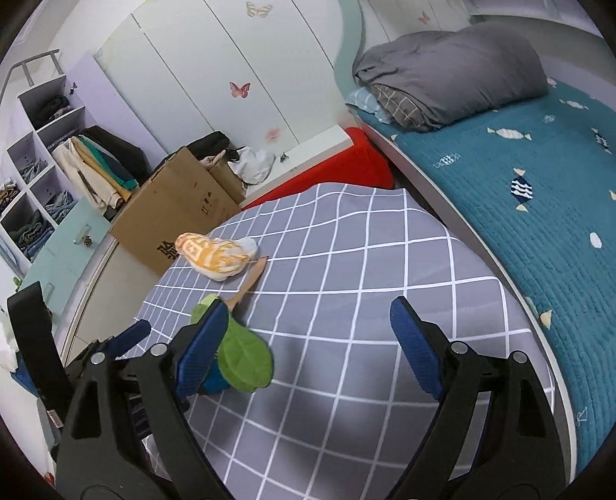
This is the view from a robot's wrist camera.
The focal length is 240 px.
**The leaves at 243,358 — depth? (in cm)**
16.0 cm.

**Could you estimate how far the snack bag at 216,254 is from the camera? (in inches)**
9.6 in.

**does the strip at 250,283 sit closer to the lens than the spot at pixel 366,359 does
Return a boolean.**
False

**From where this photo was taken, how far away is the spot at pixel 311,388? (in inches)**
5.3 in.

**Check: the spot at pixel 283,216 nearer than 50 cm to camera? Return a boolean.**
True

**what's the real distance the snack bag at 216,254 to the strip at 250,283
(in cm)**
5.1 cm.

